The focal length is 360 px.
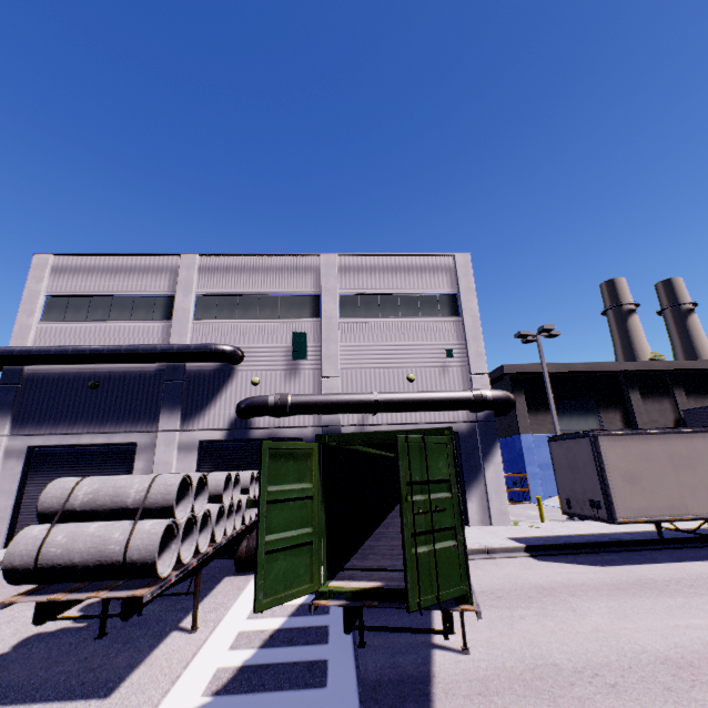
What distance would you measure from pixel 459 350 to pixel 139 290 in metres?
18.2

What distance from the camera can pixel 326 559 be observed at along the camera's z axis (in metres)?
5.17

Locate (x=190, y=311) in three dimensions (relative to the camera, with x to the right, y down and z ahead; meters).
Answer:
(-8.91, -2.34, 19.36)

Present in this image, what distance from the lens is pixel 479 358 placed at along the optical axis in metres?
19.4

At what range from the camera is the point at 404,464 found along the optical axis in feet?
14.4

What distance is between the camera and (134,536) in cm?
570

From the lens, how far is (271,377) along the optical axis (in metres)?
18.7

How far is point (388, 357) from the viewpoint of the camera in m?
19.4

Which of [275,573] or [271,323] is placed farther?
[271,323]

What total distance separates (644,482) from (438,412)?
878cm

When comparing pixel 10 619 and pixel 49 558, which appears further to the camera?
pixel 10 619

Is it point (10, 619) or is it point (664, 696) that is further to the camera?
point (10, 619)

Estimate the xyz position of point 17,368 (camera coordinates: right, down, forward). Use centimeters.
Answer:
(-1700, 74, 1795)

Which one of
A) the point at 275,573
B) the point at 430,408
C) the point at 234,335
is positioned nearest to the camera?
the point at 275,573

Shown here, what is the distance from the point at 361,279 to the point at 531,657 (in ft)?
58.2

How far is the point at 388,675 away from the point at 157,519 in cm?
455

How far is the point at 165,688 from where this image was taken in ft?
18.1

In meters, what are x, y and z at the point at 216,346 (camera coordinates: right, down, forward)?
(-6.91, -0.38, 17.94)

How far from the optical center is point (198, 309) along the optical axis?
1978cm

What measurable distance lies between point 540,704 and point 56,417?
21465 mm

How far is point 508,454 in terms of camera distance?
31155 mm

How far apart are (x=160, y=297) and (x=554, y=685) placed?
2165cm

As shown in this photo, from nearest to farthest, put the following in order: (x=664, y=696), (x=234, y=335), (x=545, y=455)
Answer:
(x=664, y=696) < (x=234, y=335) < (x=545, y=455)
